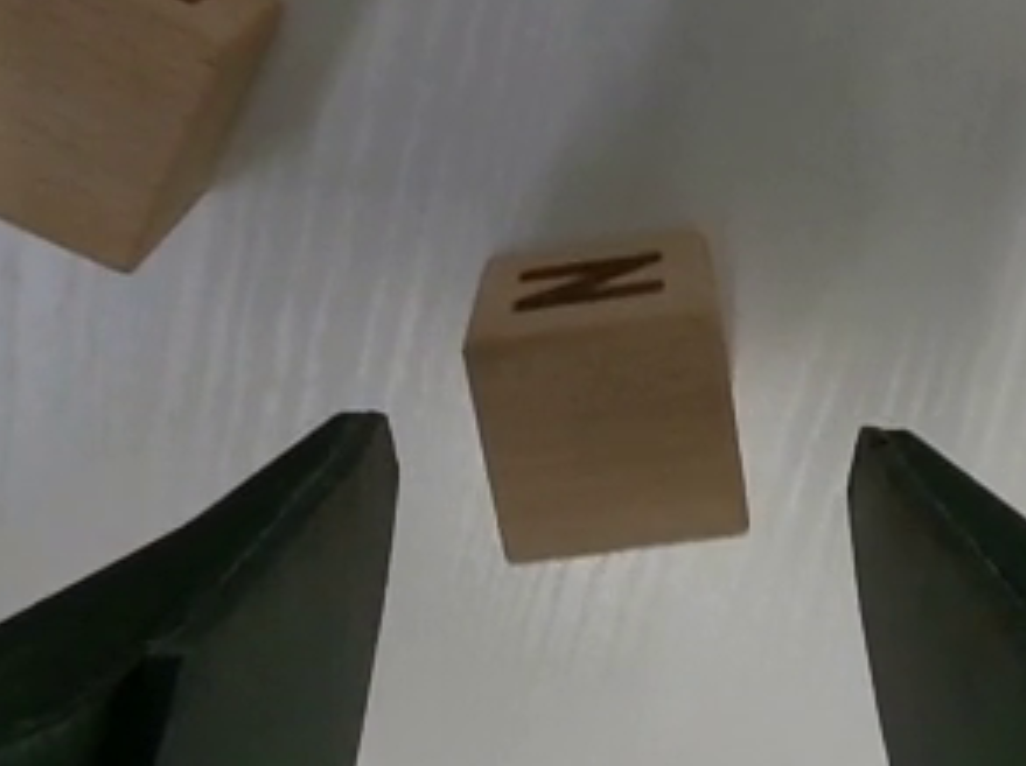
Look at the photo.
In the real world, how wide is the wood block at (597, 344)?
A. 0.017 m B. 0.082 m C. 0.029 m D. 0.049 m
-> C
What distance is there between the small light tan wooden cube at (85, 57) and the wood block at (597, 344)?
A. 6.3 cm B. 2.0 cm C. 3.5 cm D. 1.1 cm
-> A
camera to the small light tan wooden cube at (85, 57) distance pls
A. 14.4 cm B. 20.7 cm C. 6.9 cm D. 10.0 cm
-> A
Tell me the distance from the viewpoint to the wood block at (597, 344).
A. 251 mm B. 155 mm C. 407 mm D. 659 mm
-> B
